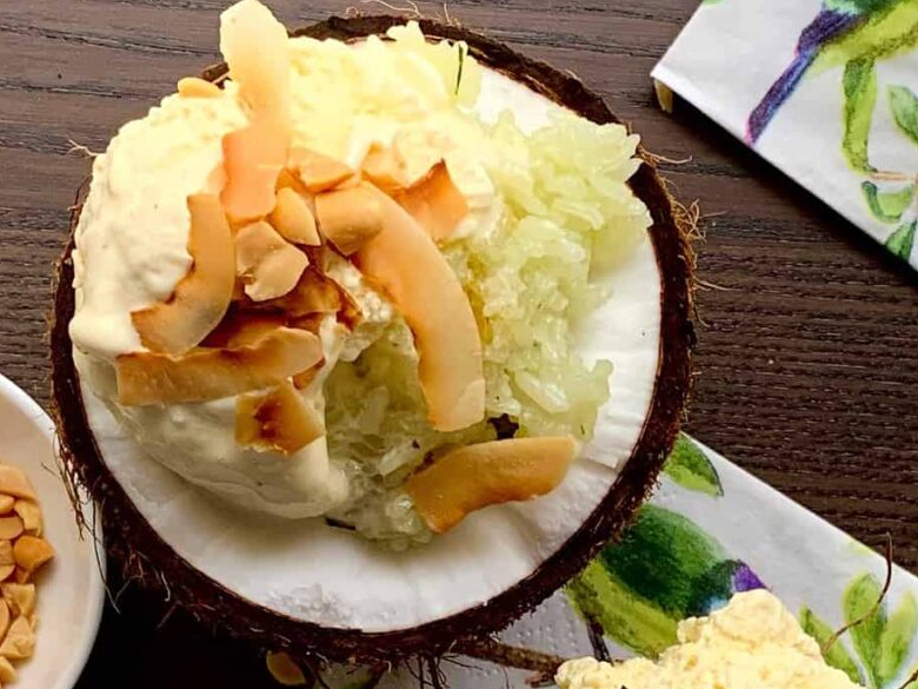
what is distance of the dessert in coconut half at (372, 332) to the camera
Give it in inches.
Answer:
14.9 inches
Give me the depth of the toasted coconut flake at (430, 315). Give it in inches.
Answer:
14.7 inches
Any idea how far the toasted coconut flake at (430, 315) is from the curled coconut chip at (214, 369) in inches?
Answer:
1.4 inches
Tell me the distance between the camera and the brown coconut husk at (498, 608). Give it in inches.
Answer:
15.8 inches
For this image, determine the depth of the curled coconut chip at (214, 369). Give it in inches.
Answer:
14.4 inches
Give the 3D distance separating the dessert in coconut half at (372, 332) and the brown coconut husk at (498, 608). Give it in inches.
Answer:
2.3 inches
